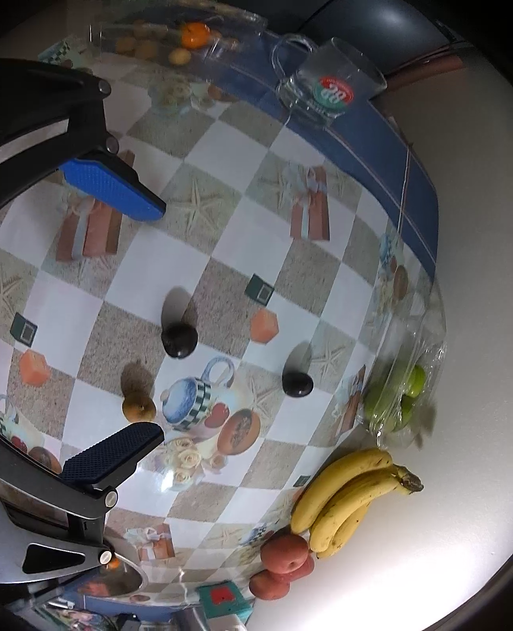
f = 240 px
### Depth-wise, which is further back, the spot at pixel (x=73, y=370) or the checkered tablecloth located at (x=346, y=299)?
the checkered tablecloth located at (x=346, y=299)

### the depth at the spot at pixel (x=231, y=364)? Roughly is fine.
~20 centimeters

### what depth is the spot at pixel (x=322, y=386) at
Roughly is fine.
~24 centimeters

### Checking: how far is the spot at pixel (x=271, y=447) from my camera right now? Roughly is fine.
~23 centimeters

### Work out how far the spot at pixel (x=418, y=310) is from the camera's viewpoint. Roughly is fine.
~32 centimeters

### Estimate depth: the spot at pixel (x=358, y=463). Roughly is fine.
~24 centimeters

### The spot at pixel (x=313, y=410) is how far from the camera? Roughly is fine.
~24 centimeters

